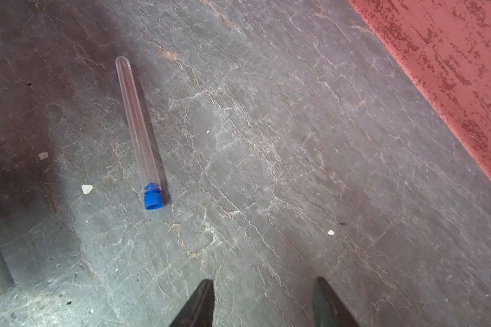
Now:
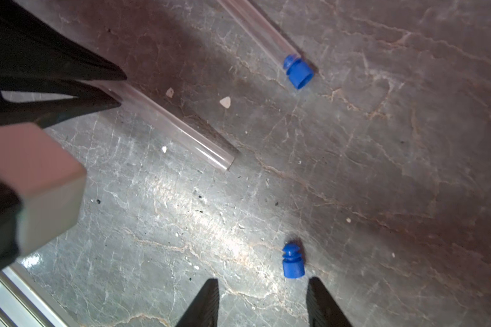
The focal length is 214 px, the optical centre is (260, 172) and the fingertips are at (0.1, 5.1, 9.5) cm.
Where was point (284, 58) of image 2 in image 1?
[148, 183]
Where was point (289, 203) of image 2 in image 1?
[82, 307]
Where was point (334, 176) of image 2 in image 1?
[138, 295]
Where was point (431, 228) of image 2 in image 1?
out of view
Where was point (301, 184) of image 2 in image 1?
[105, 291]
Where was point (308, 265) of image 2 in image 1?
out of view
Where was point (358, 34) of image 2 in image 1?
[209, 194]
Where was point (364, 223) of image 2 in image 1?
out of view
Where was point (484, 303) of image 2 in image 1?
out of view
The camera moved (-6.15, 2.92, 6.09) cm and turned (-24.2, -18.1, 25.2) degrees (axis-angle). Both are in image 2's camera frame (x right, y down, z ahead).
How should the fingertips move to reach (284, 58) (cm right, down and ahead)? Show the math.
In image 1: (148, 183)
Lens distortion: small
Corrected for the turn = (148, 183) rotated by (24.2, 18.1, -25.2) degrees = (216, 125)
Parallax in x = 216 − 284 = -68 px
Pixels from centre = 216 − 260 = -44 px
Depth = (focal length × move right − pixels from centre × move ahead) / parallax = (214 × (-6.15) − (-44) × 6.09) / (-68) = (-1316.1 − (-267.96)) / (-68) = -1048.14 / (-68) = 15.4 cm
Right of the camera ≈ 1.7 cm
Down from the camera ≈ -7.6 cm
From the fingertips = (right, down, depth) − fingertips = (1.7, -7.6, 15.4) − (0.1, 5.1, 9.5) = (1.6, -12.7, 5.9) cm
Between the fingers? no
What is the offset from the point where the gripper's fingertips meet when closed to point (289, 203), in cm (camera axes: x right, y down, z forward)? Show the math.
In image 1: (82, 307)
Lens distortion: small, but non-square pixels can throw off triangulation
Depth ≈ 16.6 cm
Right of the camera = (x − centre x) × depth / focal length = (289 − 260) × 16.6 / 214 = 2.2 cm
Down from the camera = (y − centre y) × depth / focal length = (203 − 172) × 16.6 / 214 = 2.4 cm
From the fingertips = (right, down, depth) − fingertips = (2.2, 2.4, 16.6) − (0.1, 5.1, 9.5) = (2.1, -2.7, 7.1) cm
Between the fingers? no
